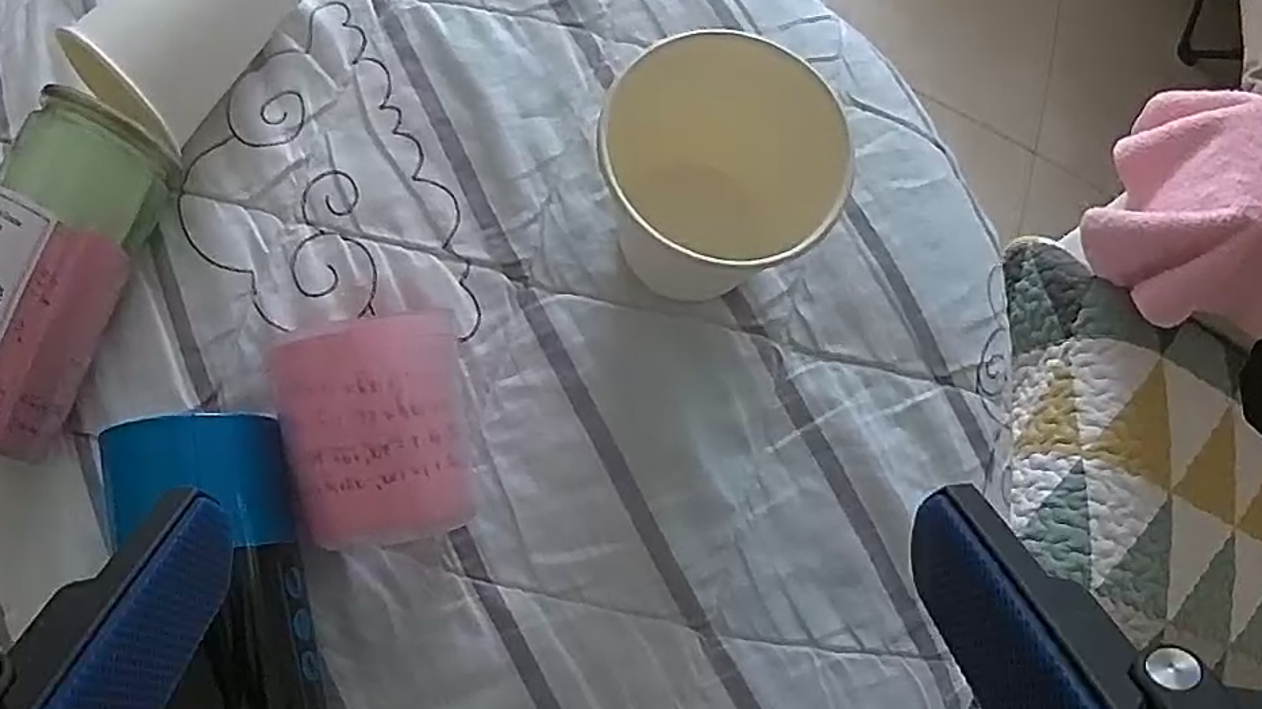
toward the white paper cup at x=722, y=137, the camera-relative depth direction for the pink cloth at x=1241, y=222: closer
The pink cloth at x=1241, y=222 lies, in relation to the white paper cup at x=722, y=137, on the right side of it in the image.
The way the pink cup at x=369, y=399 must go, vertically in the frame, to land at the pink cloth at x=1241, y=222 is up.
